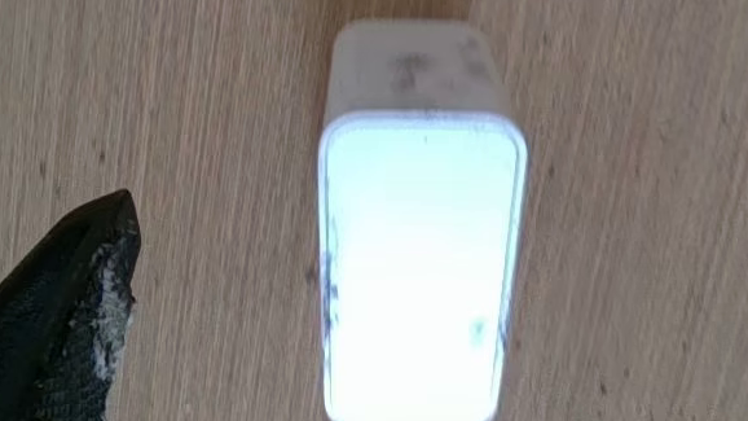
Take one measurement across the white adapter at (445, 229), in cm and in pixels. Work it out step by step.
True size ~ 2.8 cm
Edges: (320, 229), (519, 229)
Size in pixels = 519 - 320 = 199 px
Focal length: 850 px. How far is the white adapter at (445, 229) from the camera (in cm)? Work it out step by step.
Distance from the camera = focal length * true size / size in pixels = 850 * 2.8 / 199 = 12.0 cm
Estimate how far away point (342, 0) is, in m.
0.168
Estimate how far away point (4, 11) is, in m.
0.167
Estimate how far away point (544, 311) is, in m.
0.185
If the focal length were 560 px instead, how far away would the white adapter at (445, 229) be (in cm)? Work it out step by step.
Distance from the camera = focal length * true size / size in pixels = 560 * 2.8 / 199 = 7.9 cm
